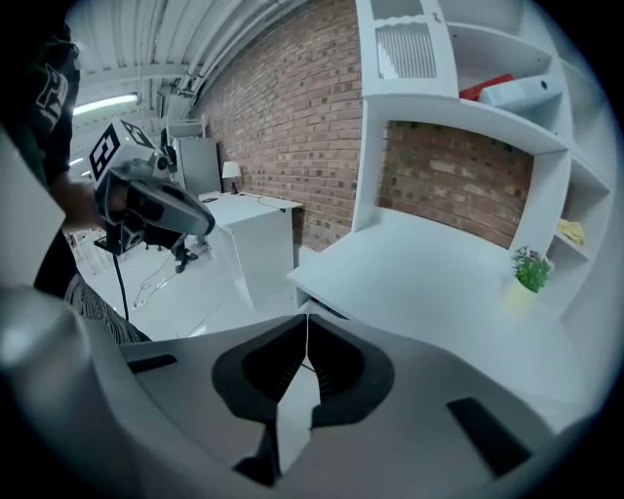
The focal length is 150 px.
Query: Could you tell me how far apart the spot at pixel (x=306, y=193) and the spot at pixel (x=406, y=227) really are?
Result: roughly 72 cm
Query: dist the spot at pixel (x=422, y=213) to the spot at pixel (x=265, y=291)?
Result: roughly 119 cm
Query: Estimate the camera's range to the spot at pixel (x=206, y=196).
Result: roughly 137 cm
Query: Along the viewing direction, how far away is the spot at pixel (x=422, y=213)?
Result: roughly 63 cm
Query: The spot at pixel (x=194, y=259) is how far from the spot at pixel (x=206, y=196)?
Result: roughly 84 cm
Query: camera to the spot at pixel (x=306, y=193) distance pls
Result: roughly 106 cm
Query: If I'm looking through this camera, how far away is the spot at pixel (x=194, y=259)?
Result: roughly 161 cm
